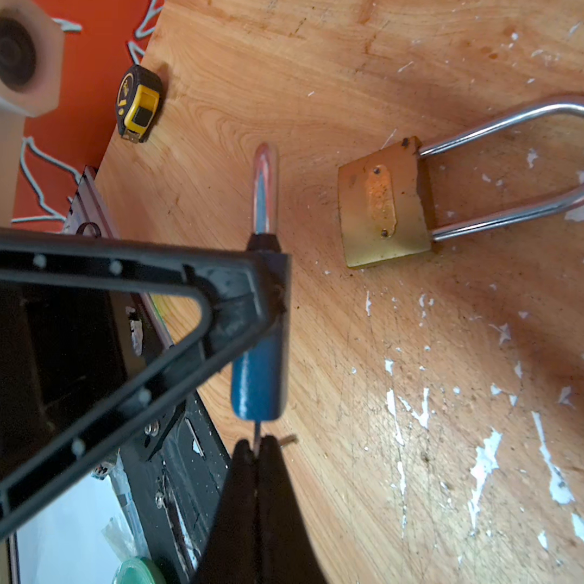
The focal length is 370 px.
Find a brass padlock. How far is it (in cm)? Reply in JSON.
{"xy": [383, 184], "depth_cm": 18.7}
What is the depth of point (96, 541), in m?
0.349
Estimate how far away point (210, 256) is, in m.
0.076
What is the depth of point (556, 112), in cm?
14.7
